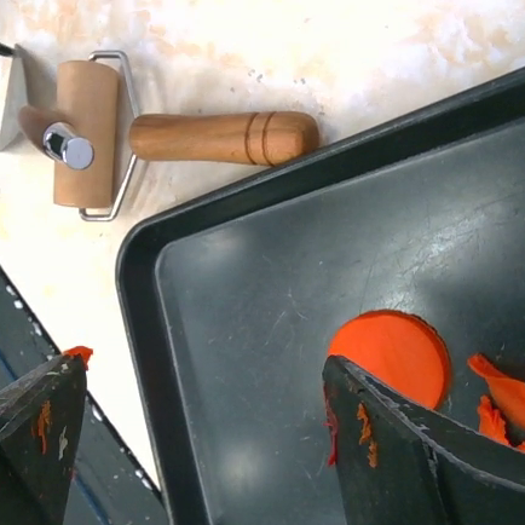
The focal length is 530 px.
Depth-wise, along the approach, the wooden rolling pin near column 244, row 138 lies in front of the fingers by 16 cm.
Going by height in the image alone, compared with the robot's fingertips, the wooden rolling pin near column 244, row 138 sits higher.
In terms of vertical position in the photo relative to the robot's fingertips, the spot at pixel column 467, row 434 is further down.
